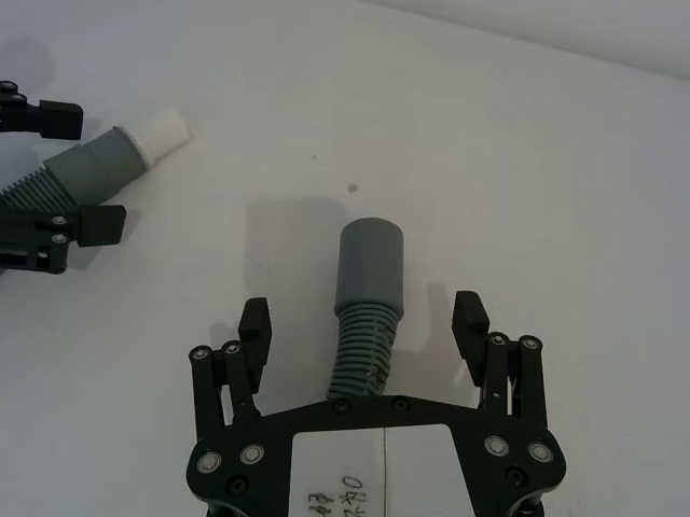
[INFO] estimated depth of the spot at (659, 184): 222 millimetres.
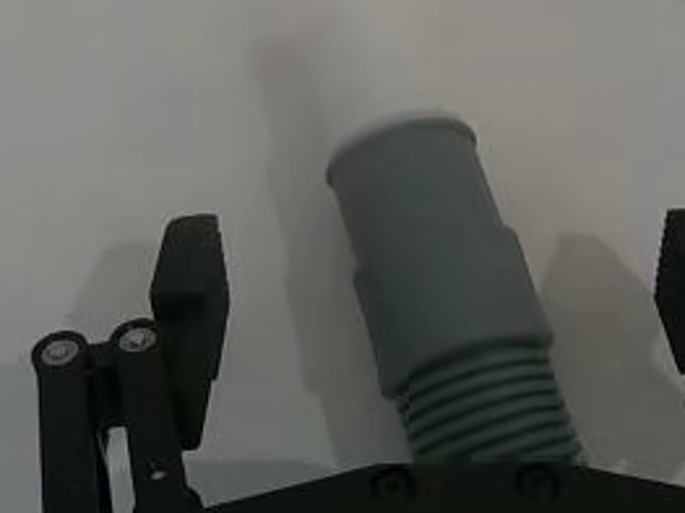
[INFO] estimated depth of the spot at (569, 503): 111 millimetres.
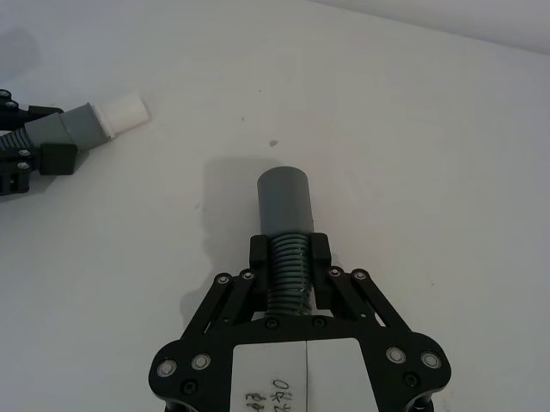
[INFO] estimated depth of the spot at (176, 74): 244 millimetres.
